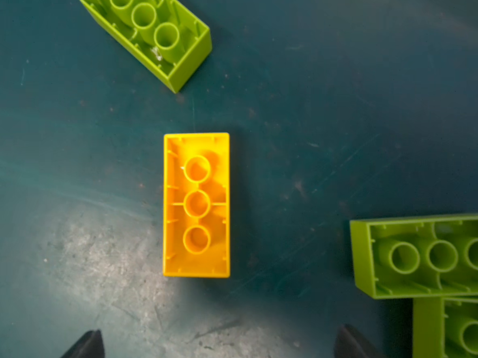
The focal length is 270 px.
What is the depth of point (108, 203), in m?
0.16
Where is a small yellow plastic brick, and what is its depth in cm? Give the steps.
Pixel: (197, 223)
Edges: (163, 205), (229, 205)
Span in the image = 229 - 163 = 66 px
Real span ≈ 3.2 cm
Distance = focal length · real span / span in the image = 270 · 3.2 / 66 = 13.1 cm
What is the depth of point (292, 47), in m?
0.15
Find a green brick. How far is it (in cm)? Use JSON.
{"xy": [132, 7], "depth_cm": 14.5}
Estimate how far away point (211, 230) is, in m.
0.14
